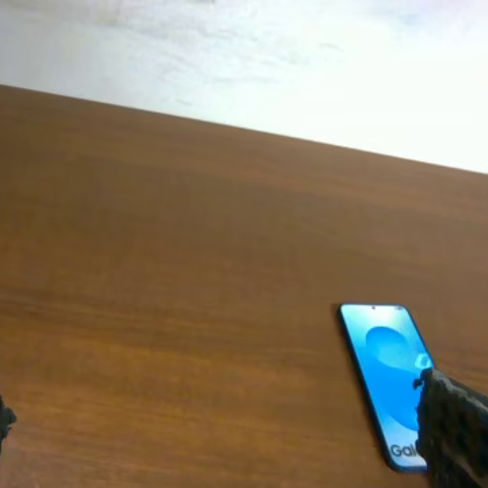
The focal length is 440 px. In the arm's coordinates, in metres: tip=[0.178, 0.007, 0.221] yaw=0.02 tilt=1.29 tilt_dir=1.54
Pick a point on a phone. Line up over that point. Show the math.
Phone: pixel (387, 346)
Where the gripper would land: below the picture
Offset right in the picture ≈ 0.205 m
Offset up in the picture ≈ 0.192 m
Picture right, in the arm's axes = (cos(yaw), sin(yaw)) = (cos(0.02), sin(0.02)) = (1.000, 0.020)
Picture up, in the arm's axes = (-sin(yaw), cos(yaw)) = (-0.020, 1.000)
Move = offset right × picture right + offset up × picture up = 0.205 × (1.000, 0.020) + 0.192 × (-0.020, 1.000) = (0.201, 0.196) m
Goal = tip + move = (0.178, 0.007) + (0.201, 0.196) = (0.379, 0.203) m
Length of the move = √(0.201² + 0.196²) = 0.281 m
Lined up before moving (within 0.02 m)? 0.281 ≥ 0.02, so no
